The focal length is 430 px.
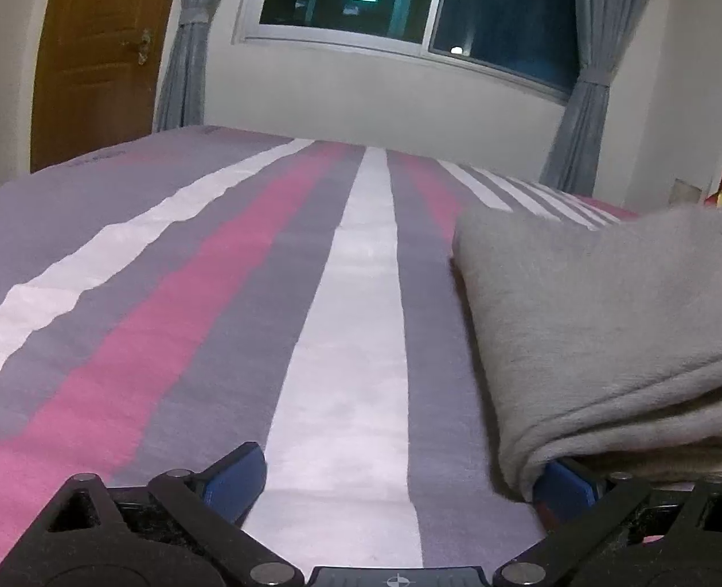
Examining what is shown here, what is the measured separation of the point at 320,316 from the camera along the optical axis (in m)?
0.224

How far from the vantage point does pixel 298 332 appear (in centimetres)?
20.8

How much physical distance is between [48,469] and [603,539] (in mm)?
151

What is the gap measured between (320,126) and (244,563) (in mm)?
1937

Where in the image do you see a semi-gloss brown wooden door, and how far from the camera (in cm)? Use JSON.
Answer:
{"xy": [100, 47], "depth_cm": 156.0}

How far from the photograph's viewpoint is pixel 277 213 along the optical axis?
0.403 metres

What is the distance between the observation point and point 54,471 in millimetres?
101

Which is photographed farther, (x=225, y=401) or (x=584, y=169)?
(x=584, y=169)

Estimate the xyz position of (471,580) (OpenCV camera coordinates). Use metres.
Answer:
(0.017, 0.044, 0.054)

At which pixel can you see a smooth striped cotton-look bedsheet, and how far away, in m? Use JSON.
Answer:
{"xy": [168, 317], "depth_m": 0.206}

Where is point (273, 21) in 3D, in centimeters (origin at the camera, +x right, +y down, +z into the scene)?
(-42.2, -126.2, 166.2)

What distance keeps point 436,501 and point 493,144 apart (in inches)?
77.87

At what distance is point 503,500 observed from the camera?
12.2 centimetres

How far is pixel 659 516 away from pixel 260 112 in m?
2.000

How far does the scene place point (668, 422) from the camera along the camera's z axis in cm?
9.6

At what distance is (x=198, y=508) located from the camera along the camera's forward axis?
76mm

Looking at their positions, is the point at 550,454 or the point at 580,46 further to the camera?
the point at 580,46

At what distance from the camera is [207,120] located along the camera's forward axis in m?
1.790
